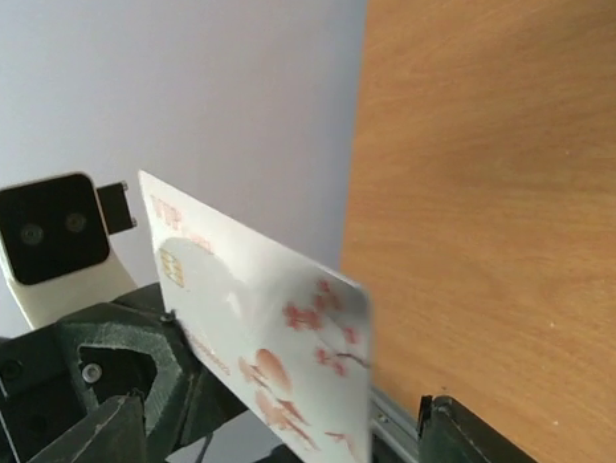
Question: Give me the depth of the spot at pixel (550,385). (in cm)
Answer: ~33.9 centimetres

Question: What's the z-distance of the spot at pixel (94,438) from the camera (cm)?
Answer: ~7.4 centimetres

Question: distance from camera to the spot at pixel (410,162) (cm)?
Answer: ~53.5 centimetres

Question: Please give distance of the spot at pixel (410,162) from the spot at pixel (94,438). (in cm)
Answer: ~49.0 centimetres

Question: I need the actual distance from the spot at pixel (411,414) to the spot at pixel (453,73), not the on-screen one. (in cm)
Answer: ~31.5 centimetres

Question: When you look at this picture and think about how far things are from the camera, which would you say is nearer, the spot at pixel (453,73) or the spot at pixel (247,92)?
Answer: The spot at pixel (453,73)

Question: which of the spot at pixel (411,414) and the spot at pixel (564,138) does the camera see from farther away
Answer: The spot at pixel (411,414)

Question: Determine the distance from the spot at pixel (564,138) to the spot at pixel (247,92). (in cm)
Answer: ~45.6 centimetres

